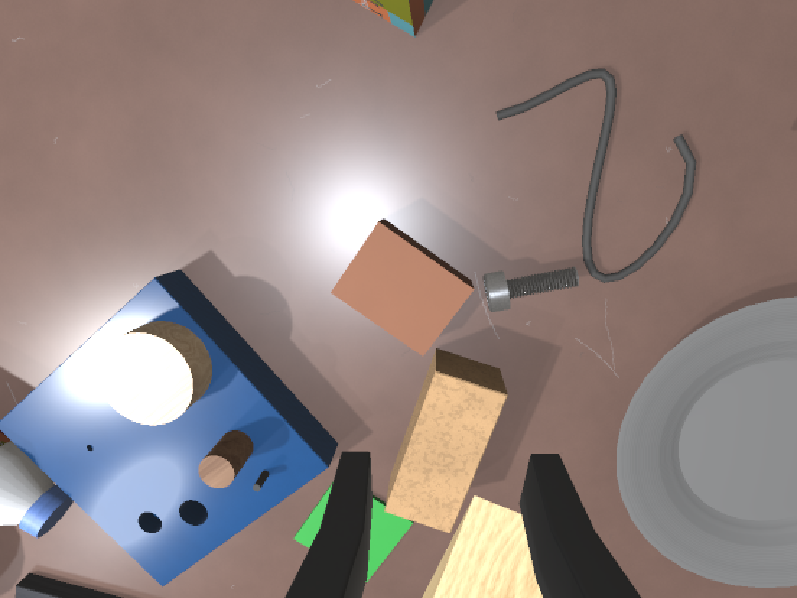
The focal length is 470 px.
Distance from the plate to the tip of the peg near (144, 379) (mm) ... 22
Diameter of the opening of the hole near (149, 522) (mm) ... 16
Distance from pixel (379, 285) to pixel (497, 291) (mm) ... 66
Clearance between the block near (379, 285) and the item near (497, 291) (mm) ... 7
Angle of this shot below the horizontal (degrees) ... 75
